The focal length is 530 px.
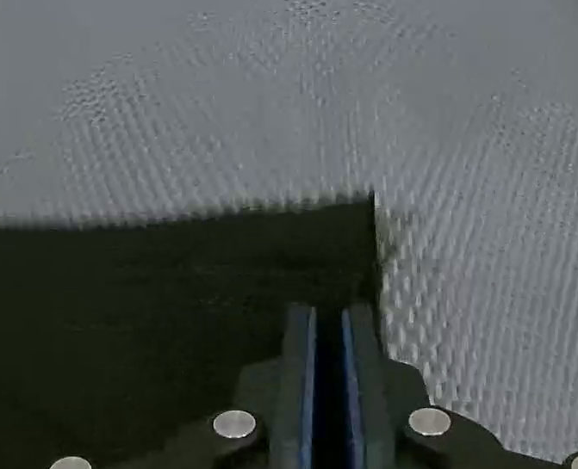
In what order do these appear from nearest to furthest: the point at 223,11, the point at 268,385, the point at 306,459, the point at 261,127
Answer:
the point at 306,459
the point at 268,385
the point at 261,127
the point at 223,11

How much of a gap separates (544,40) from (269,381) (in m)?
0.264

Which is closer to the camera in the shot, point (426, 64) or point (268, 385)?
point (268, 385)

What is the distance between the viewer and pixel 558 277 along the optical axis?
17.6 cm

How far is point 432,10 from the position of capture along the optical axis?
26.0 centimetres

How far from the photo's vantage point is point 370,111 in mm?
207

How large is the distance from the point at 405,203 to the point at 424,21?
12.5cm

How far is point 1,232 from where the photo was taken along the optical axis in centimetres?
19.0

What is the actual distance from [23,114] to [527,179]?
25.1cm

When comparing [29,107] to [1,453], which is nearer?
[1,453]

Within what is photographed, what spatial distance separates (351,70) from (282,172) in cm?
6.3

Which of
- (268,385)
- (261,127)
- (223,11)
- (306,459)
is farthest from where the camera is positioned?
(223,11)

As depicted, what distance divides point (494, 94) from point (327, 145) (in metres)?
0.094

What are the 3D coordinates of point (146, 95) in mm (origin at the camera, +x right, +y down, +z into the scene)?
(-68, -65, 240)

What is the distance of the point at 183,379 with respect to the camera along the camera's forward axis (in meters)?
0.139

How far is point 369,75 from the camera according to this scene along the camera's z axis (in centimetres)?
22.0

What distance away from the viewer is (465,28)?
25.8 cm

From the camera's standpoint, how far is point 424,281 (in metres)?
0.165

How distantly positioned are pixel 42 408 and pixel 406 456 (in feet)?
0.368

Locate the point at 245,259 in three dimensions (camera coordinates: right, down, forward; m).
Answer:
(-0.013, 0.007, 0.156)

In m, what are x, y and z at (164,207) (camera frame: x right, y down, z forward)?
(-0.047, -0.009, 0.195)

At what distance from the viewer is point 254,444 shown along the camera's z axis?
0.077 meters
